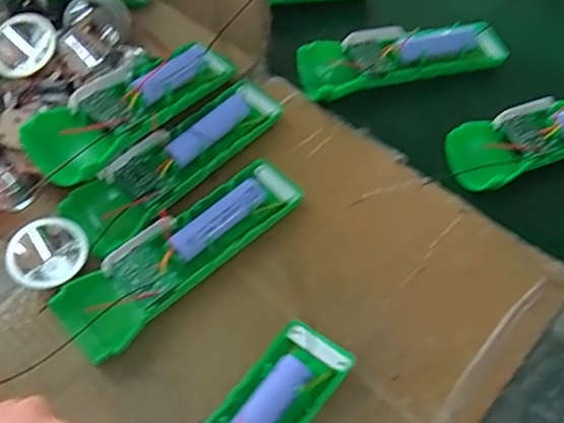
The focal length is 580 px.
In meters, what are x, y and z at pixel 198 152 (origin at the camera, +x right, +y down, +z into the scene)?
(-0.055, -0.039, 0.383)

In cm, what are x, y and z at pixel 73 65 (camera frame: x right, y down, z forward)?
(-13.8, -9.6, 38.3)

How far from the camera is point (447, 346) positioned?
1.101 feet

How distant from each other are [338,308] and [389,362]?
44 mm

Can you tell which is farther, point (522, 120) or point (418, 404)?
point (522, 120)

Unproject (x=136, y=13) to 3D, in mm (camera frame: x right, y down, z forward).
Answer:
(-116, -158, 465)

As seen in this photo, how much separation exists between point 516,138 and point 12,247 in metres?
0.33

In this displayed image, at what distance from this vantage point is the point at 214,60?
0.41 m

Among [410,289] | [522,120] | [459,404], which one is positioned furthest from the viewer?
[522,120]

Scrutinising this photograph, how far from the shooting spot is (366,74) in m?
0.42

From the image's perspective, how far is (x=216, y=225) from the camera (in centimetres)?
34.9

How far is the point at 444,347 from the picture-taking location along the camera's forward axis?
0.34 metres

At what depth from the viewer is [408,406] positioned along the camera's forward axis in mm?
320

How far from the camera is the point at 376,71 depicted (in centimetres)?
42.6

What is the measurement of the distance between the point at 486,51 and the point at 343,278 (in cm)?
21.7

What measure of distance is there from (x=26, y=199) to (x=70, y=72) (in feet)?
0.29

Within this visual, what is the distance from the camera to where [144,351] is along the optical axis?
343 millimetres

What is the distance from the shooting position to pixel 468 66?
1.470 ft

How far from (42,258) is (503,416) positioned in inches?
11.15

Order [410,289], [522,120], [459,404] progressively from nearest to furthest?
[459,404] → [410,289] → [522,120]

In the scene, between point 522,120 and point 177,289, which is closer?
point 177,289

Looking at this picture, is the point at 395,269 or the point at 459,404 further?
the point at 395,269

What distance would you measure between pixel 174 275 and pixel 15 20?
205mm
